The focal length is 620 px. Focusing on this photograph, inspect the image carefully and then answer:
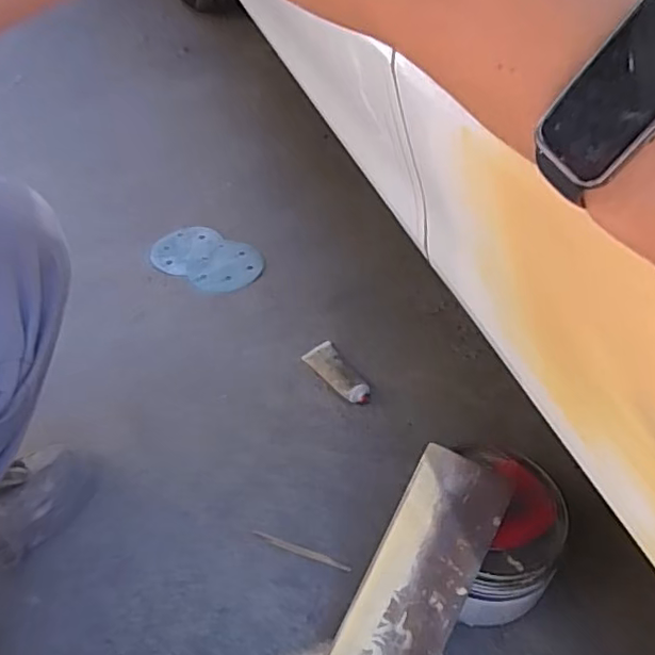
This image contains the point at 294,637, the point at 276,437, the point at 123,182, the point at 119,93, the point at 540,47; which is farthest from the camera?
the point at 119,93

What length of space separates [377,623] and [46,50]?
126.6 cm

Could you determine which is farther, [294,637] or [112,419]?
[112,419]

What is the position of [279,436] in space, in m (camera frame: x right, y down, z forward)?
(-0.058, 0.133, 0.744)

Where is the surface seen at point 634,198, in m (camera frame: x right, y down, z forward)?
(0.082, -0.034, 0.166)

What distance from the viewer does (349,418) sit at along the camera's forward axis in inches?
29.90

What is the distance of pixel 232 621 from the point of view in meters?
0.59

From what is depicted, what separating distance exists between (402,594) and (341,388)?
0.958 feet

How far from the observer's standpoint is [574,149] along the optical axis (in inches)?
6.33

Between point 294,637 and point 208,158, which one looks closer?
point 294,637

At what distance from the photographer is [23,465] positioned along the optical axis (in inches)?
25.58

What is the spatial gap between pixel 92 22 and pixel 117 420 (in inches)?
38.32

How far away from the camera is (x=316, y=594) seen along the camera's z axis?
611 millimetres

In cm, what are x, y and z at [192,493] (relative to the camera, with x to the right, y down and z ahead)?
(-15.3, 18.9, 69.1)

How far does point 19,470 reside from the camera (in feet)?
2.12

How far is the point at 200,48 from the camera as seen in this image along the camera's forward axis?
54.18 inches

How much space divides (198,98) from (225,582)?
95.5 centimetres

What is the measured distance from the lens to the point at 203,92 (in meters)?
1.26

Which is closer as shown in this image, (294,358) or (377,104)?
(377,104)

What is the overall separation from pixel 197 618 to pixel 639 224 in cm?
57.4

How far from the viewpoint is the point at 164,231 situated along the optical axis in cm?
99.0

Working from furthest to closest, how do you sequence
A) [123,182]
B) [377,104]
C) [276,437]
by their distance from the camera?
[123,182]
[276,437]
[377,104]

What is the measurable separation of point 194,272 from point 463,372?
16.48 inches
